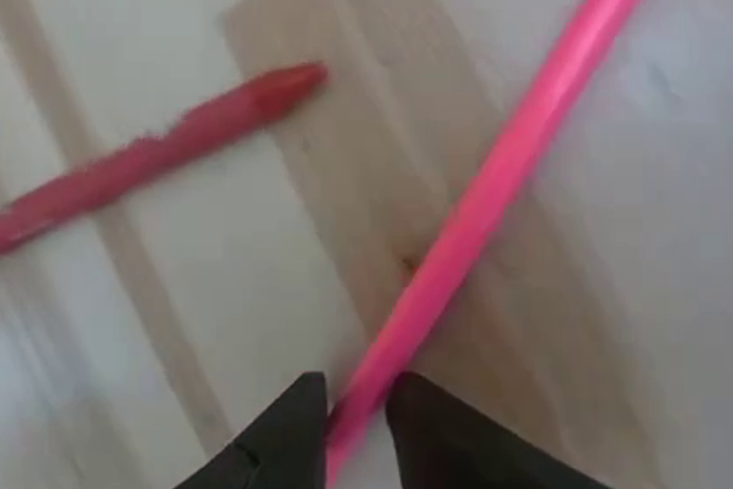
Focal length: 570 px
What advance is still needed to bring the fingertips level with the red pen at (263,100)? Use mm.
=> Something like 11 mm.
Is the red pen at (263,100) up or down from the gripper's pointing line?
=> Move up.
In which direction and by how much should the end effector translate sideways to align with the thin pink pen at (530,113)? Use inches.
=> Approximately 1.0 in to the right.
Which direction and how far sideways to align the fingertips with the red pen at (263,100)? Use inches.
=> Close to 0.7 in to the left.
